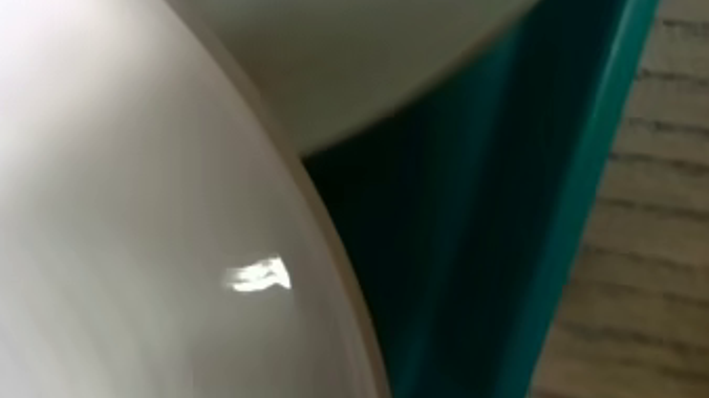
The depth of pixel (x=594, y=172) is 10.6 centimeters.
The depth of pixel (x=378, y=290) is 11.9 centimeters.
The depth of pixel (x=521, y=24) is 10.7 centimeters.
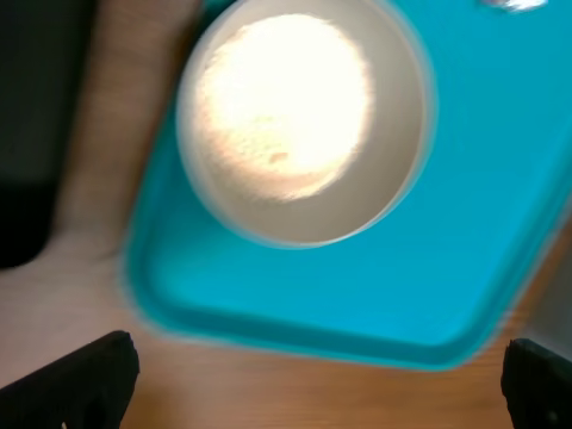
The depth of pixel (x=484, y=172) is 27.5 centimeters.
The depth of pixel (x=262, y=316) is 26.4 centimeters.
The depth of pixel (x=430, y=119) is 24.7 centimeters.
